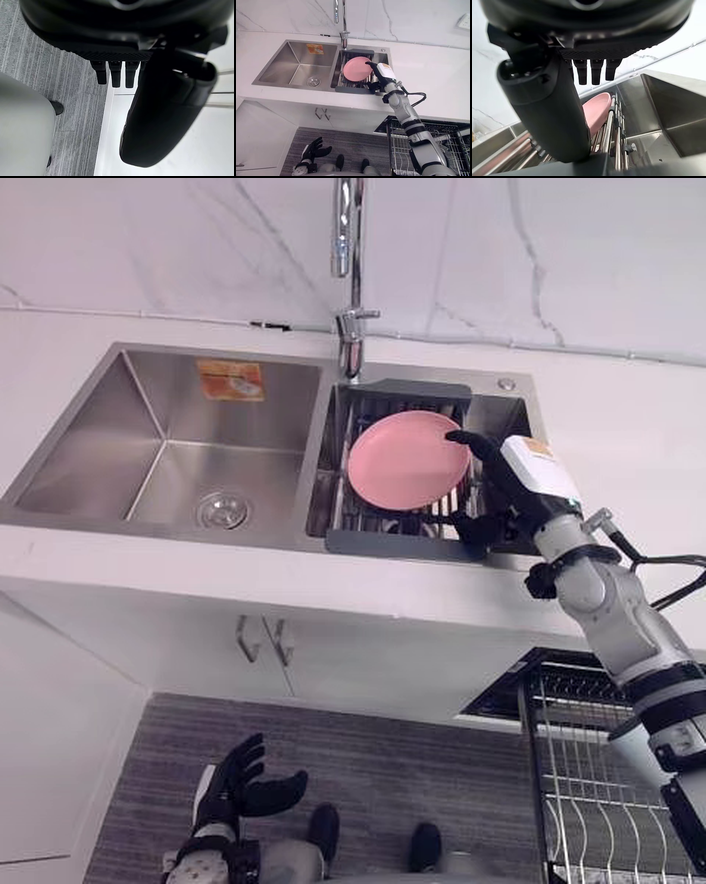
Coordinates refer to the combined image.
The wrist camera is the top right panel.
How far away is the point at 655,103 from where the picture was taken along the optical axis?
0.307 metres

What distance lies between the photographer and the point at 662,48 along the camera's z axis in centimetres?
41.5

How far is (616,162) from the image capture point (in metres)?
0.133

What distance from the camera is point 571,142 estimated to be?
2.59 inches

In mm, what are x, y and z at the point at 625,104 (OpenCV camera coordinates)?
(108, 46, 348)

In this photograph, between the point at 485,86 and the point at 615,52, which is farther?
the point at 485,86

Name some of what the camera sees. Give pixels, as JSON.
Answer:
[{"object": "pink plate", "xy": [596, 114]}]

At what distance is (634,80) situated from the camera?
323 mm

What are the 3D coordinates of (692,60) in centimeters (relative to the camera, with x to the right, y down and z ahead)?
(37.3, -10.8, 40.3)

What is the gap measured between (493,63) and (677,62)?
87.5 cm

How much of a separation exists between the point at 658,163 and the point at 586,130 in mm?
45

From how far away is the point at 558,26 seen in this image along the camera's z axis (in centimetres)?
4.8

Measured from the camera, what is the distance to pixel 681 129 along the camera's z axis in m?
0.212

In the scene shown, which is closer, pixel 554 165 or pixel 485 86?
pixel 554 165

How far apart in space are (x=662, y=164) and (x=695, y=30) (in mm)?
517

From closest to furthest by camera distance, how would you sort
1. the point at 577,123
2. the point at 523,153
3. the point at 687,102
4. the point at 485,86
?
the point at 577,123 < the point at 687,102 < the point at 523,153 < the point at 485,86

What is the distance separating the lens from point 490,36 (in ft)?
0.155

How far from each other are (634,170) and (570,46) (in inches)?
2.94
